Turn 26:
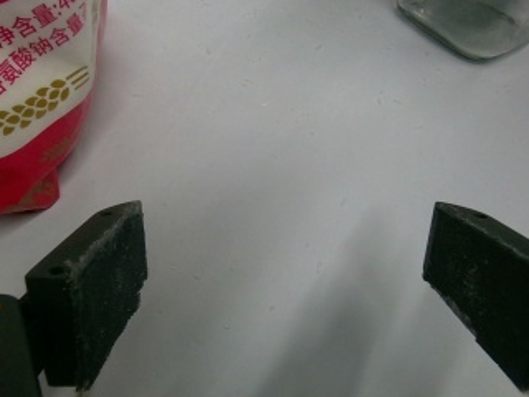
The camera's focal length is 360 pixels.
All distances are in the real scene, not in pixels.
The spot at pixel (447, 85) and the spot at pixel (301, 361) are 16 cm apart.
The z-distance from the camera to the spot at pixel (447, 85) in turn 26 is 19 cm.
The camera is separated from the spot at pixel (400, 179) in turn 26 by 15 cm.
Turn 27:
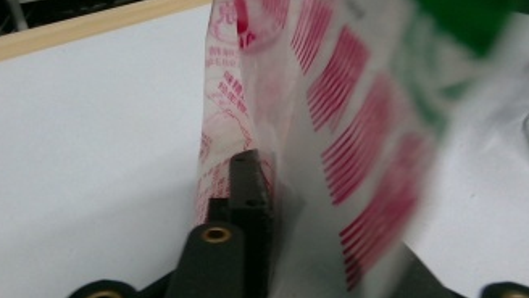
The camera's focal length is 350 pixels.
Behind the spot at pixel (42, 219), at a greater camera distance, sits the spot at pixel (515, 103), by 15 cm.
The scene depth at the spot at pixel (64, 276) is 16 cm.
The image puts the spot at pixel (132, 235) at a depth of 18 cm.
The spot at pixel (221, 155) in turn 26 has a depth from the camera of 15 cm.
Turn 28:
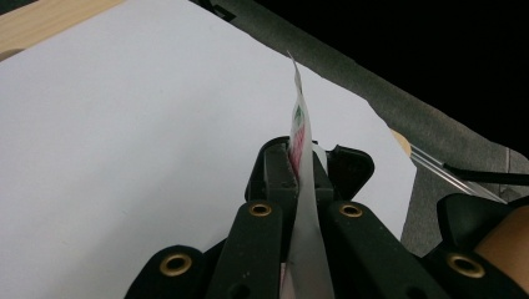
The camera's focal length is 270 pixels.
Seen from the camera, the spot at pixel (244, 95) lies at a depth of 38 cm.
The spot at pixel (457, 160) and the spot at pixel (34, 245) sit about 159 cm from each other.
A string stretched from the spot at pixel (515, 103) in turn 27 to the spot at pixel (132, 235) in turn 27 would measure 35 cm.
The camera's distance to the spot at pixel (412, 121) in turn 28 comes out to 140 cm.
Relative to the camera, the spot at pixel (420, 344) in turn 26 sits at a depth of 12 cm.
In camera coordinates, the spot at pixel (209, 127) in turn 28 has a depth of 34 cm.
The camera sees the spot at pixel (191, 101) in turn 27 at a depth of 28 cm.
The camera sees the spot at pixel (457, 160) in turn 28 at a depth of 133 cm.
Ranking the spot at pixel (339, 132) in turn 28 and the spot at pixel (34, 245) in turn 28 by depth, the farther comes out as the spot at pixel (339, 132) in turn 28.
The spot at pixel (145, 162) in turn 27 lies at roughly 23 cm from the camera.
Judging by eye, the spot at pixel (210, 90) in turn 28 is 37 cm from the camera.
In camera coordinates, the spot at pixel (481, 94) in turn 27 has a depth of 34 cm.
